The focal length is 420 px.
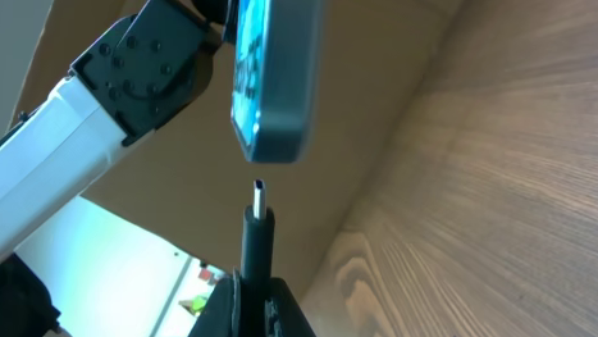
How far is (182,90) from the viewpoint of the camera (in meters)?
0.239

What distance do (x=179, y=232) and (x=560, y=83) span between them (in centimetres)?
68.5

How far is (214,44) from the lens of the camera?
0.254m

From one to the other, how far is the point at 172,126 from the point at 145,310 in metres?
2.216

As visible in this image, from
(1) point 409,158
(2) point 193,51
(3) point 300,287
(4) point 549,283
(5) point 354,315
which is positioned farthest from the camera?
(3) point 300,287

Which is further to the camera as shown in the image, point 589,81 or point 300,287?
point 300,287

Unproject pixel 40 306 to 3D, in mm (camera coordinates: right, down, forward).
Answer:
(-214, 115, 328)

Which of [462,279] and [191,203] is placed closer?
[462,279]

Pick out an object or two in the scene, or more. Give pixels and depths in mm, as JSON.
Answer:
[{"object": "charger", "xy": [259, 241], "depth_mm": 91}]

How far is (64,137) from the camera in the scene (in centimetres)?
23.8

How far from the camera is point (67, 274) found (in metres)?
2.545

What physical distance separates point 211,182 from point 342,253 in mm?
288

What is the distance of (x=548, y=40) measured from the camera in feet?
1.631

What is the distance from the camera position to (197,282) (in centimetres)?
249.0

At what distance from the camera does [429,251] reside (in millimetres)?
530

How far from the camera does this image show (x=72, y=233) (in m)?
2.490

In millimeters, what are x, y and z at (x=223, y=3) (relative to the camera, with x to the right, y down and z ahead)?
(-41, -91, 220)

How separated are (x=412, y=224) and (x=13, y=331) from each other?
48.3 centimetres
